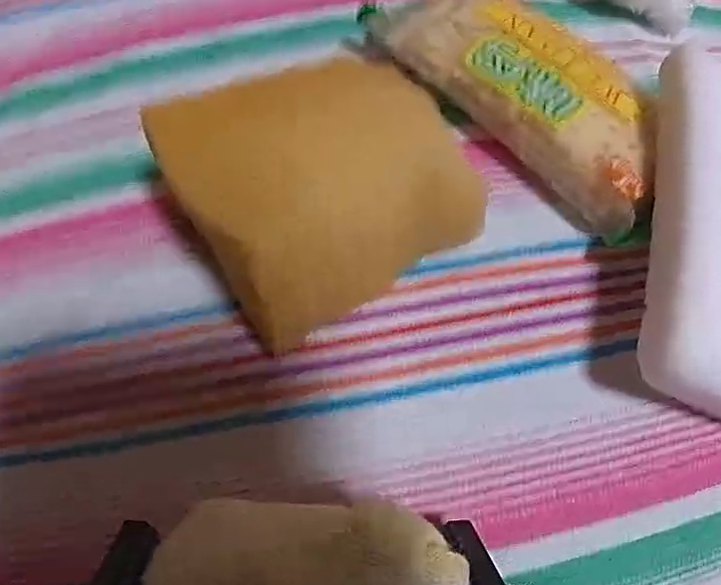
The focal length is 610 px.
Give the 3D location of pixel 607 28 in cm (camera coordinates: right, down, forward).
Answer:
(9.6, -10.3, 20.7)

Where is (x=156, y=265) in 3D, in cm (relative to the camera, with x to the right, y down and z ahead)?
(-5.6, -0.8, 16.2)

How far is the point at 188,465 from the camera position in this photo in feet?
0.454

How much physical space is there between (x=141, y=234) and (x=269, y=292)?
0.050 meters

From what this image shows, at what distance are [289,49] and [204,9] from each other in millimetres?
42

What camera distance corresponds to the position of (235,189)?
13.7 cm

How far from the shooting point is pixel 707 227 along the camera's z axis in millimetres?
133

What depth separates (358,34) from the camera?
0.659 ft

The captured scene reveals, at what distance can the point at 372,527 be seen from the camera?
8.9 cm

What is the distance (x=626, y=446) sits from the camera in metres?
0.140

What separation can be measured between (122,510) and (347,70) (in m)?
0.127

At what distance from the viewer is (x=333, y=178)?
13.5 centimetres

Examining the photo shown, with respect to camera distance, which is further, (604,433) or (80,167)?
(80,167)

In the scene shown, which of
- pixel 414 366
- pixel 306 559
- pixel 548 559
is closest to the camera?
pixel 306 559

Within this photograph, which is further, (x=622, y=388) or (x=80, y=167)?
(x=80, y=167)

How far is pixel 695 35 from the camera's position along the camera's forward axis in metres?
0.208

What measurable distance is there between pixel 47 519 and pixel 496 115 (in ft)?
0.541
